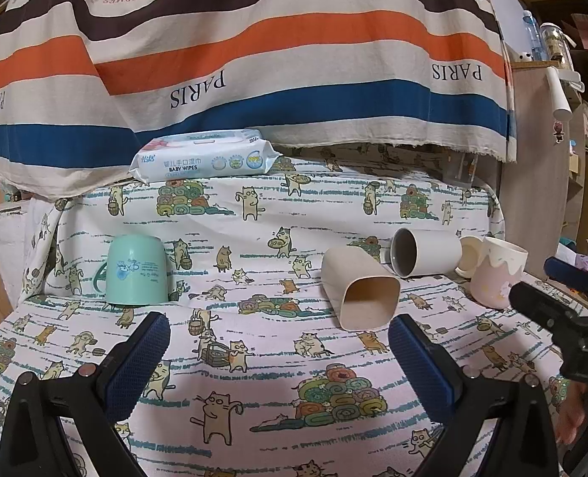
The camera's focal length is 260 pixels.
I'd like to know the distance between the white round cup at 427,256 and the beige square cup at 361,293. 134mm
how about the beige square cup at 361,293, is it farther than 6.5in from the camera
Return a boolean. True
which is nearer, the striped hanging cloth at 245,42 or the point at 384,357 The point at 384,357
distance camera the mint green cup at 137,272 268mm
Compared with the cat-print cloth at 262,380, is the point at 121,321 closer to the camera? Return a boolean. False
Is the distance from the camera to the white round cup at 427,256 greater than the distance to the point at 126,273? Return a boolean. True
